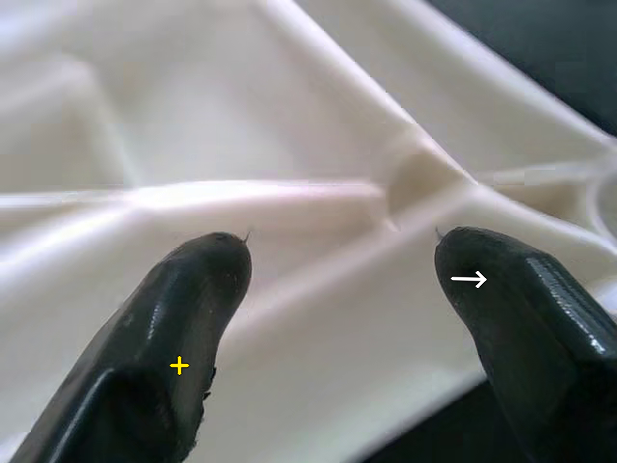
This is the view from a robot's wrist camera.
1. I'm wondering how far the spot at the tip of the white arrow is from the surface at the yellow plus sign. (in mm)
About 58 mm
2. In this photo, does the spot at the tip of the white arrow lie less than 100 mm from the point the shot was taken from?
Yep
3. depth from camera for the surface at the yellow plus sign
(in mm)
About 62 mm
